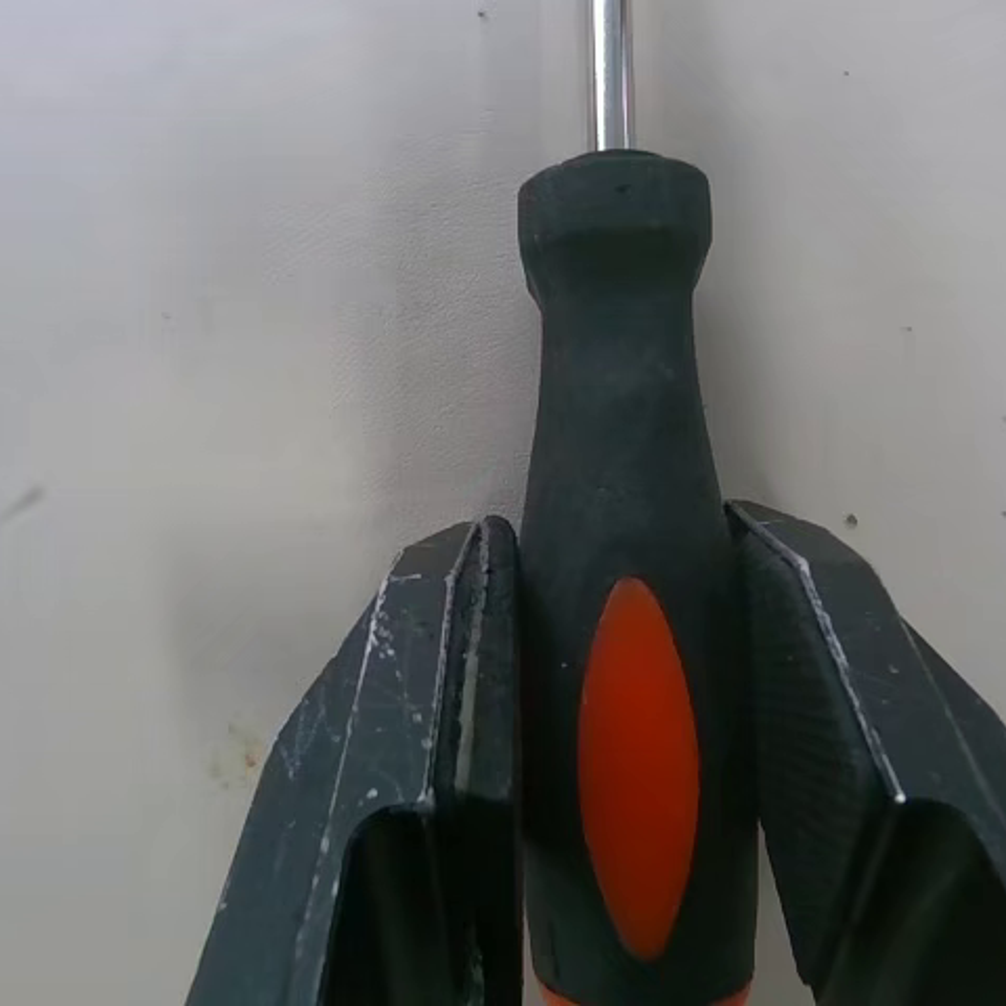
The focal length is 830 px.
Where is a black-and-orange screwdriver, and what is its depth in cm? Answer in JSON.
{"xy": [625, 627], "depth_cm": 7.7}
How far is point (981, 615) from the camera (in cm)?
9.9
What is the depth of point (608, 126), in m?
0.097
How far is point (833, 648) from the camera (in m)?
0.065
